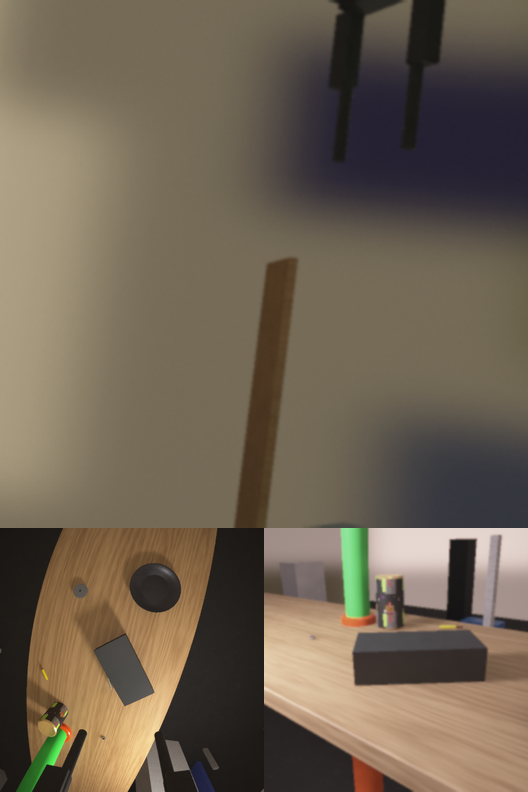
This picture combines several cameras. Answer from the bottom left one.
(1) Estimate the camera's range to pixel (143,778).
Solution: Pixel (143,778) appears at a camera distance of 120 centimetres.
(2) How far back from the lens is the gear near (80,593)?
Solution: The scene depth at the gear near (80,593) is 43 centimetres.
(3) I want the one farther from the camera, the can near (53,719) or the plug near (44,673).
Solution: Between the can near (53,719) and the plug near (44,673), the object deeper in the scene is the plug.
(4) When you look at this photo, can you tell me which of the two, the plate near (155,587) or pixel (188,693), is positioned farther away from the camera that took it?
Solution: Comparing how far the plate near (155,587) and pixel (188,693) are from the camera, the farther is pixel (188,693).
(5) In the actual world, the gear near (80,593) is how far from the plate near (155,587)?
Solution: The estimated distance from the plate near (155,587) to the gear near (80,593) is 22 centimetres.
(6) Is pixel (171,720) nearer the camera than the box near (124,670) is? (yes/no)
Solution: No.
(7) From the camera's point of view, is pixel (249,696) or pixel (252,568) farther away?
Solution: Between pixel (252,568) and pixel (249,696), the greater distance from the camera belongs to pixel (249,696).
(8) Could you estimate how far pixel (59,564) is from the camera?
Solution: In this image, the depth of pixel (59,564) is roughly 41 centimetres.
